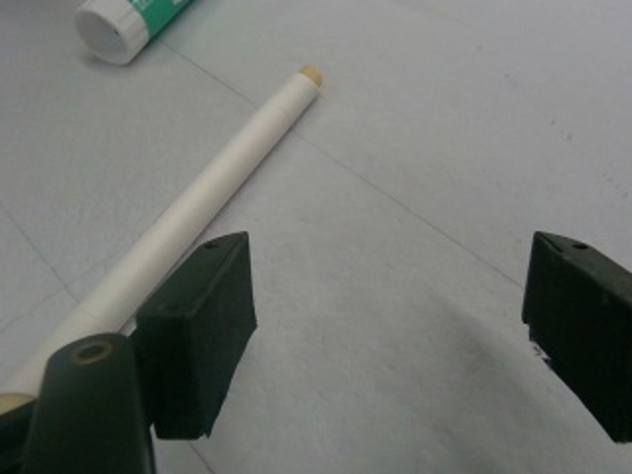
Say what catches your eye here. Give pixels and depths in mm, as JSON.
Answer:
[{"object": "white stick", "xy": [220, 178], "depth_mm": 142}]

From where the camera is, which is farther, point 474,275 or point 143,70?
point 143,70

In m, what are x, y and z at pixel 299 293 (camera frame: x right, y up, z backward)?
(-0.005, -0.017, -0.130)

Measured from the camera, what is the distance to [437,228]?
0.461 ft

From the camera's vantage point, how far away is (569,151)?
15.6 cm

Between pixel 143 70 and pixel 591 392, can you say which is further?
pixel 143 70

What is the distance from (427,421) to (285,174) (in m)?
0.093

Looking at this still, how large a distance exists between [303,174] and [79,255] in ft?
0.252

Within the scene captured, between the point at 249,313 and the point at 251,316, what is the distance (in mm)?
11

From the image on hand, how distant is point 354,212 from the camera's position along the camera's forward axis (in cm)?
14.5

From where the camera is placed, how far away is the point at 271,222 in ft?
0.475

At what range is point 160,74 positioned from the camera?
191 mm

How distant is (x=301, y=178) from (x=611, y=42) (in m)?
0.167

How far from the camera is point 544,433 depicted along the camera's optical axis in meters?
0.105

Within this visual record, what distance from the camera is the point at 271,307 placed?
0.128 metres

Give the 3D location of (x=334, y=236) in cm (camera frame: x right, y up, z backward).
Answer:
(0.6, 0.0, -14.1)

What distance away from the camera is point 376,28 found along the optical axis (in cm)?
20.4

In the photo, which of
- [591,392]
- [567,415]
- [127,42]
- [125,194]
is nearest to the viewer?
[591,392]
